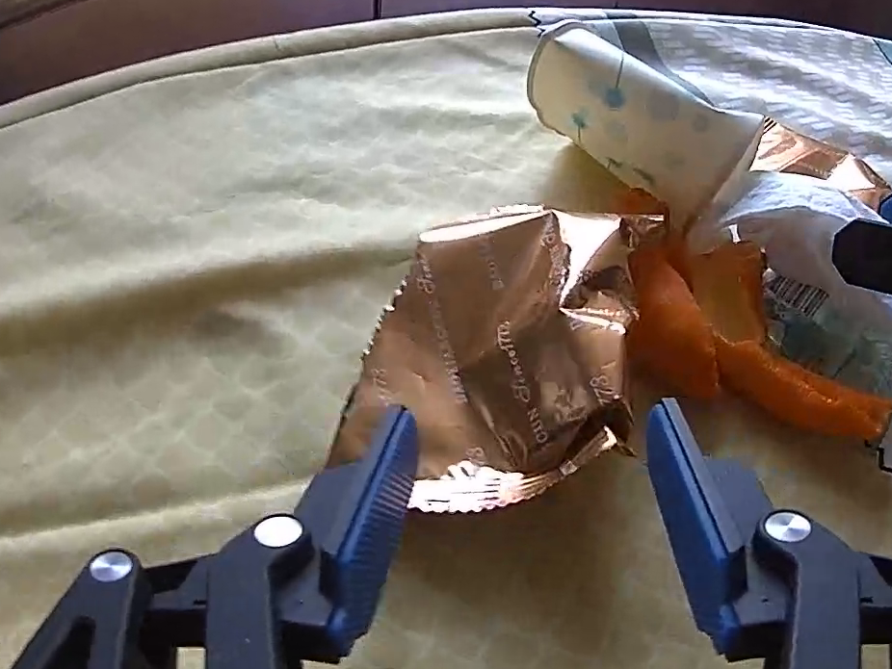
Of the two, the crumpled copper wrapper at (507, 356) and the orange wrapper at (767, 366), the one nearest the camera is the crumpled copper wrapper.
Seen from the camera, the tipped paper cup lies at a depth of 7 inches.
The actual distance between the orange wrapper at (767, 366) and the yellow cloth at (92, 270) is close to 9 inches.
The yellow cloth appears at a camera distance of 6 inches.
The real-world distance between the tipped paper cup at (642, 120) and the crumpled copper wrapper at (507, 356) is approximately 4 inches.
